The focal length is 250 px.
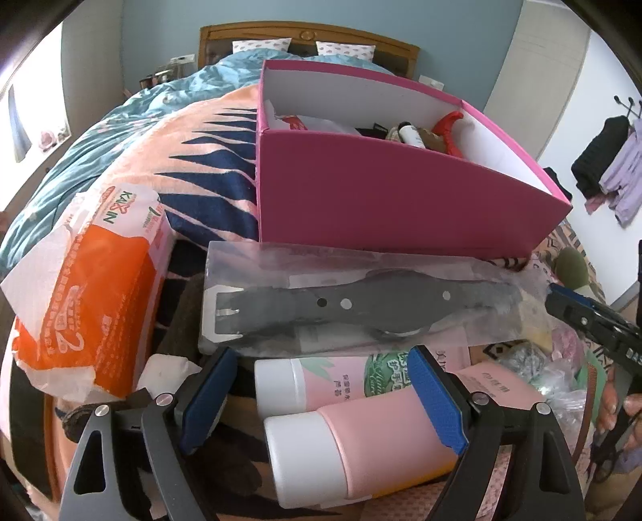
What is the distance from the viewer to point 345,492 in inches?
2.61

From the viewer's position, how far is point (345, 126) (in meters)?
0.269

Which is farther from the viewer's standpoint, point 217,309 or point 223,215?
point 223,215

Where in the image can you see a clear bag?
(361, 308)

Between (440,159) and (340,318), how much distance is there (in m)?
0.102

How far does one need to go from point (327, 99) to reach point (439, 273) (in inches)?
10.79

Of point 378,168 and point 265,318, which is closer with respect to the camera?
point 378,168

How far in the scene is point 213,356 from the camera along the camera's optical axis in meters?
0.098

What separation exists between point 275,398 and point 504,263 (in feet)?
0.809

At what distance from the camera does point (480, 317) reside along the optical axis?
6.31 inches

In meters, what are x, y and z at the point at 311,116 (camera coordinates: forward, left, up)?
(0.289, 0.015, 0.233)

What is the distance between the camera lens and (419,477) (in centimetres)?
7.6

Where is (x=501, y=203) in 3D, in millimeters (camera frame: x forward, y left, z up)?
(141, -132, 59)

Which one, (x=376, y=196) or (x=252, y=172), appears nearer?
(x=376, y=196)

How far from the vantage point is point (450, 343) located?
0.491ft

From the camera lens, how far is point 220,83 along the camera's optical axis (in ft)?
2.943

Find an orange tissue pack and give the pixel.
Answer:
[88, 300]

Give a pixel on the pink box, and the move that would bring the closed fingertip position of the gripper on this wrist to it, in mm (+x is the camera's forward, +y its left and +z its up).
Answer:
(401, 192), offset (-5, -44, 85)

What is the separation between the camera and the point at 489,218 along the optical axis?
0.155 meters

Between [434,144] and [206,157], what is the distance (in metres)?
0.307
